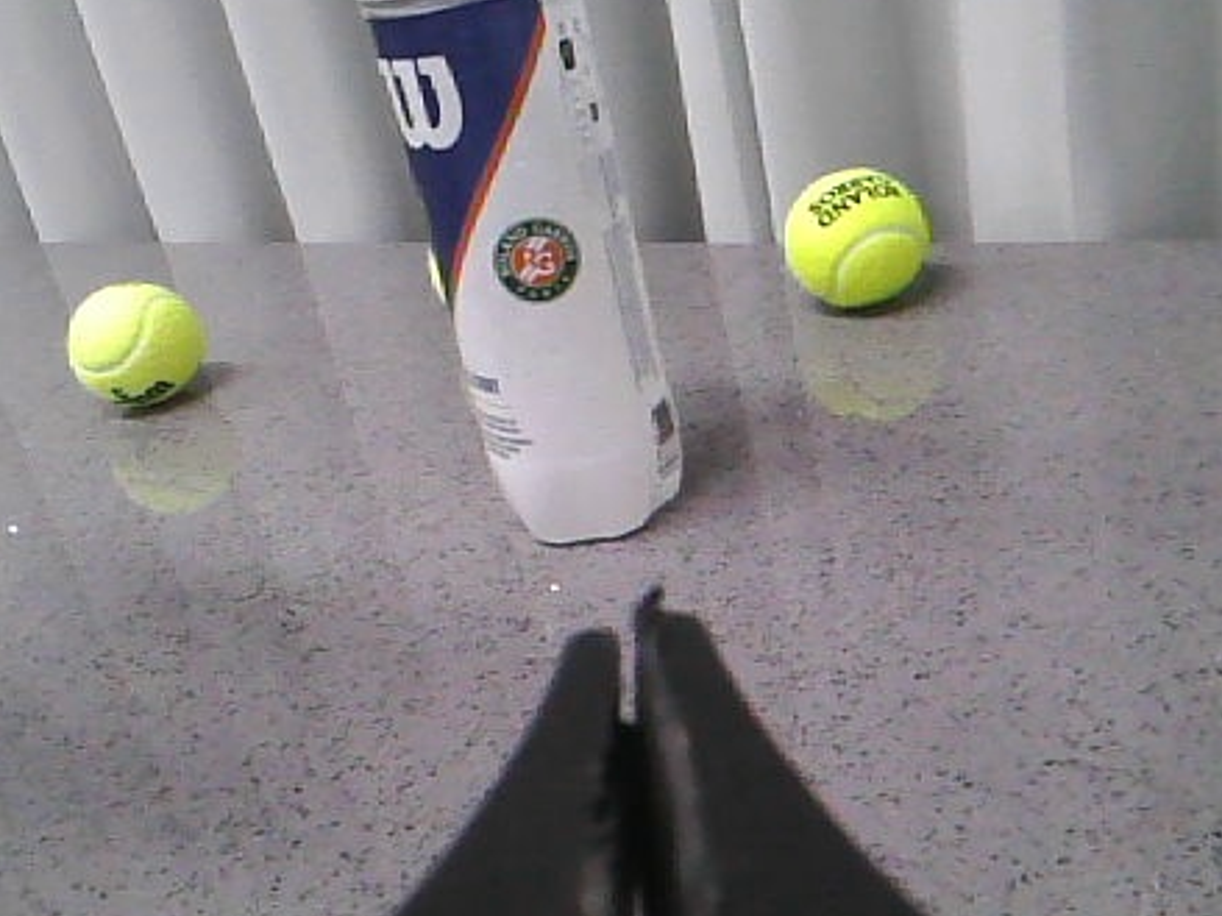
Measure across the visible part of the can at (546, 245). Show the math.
Real span ≈ 6.9 cm
Opposite edges: (438, 275), (634, 221)
Apparent span = √((634 - 438)² + (275 - 221)²) = 203 px
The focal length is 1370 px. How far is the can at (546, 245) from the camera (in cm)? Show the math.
Distance = focal length × real span / apparent span = 1370 × 6.9 / 203 = 46.6 cm
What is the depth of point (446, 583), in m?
0.501
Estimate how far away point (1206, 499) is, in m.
0.454
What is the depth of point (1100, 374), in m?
0.552
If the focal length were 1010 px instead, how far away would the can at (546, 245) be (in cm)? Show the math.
Distance = focal length × real span / apparent span = 1010 × 6.9 / 203 = 34.3 cm
